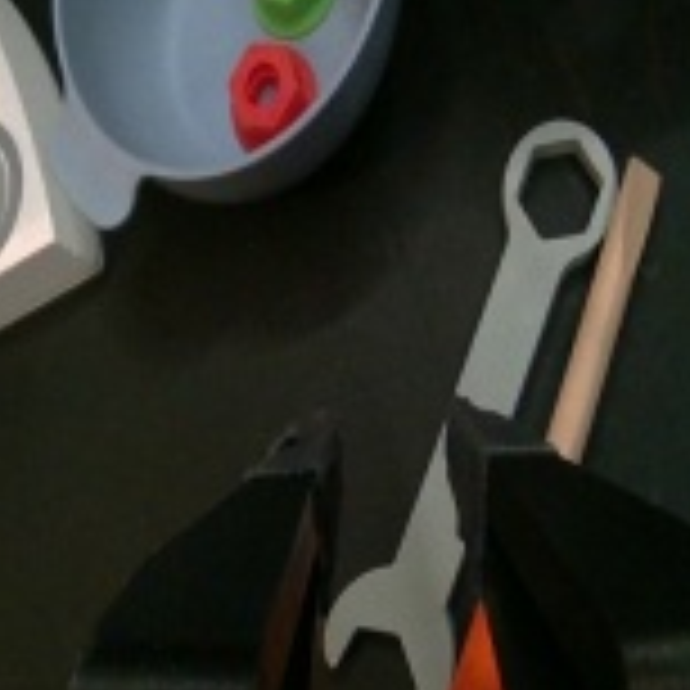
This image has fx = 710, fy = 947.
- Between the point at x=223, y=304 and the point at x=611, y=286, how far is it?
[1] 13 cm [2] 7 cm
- 1
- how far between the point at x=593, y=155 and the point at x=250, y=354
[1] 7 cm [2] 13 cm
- 2
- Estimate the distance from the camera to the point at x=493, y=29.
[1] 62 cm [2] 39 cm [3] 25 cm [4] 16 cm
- 3
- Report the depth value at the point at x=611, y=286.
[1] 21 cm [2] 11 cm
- 1
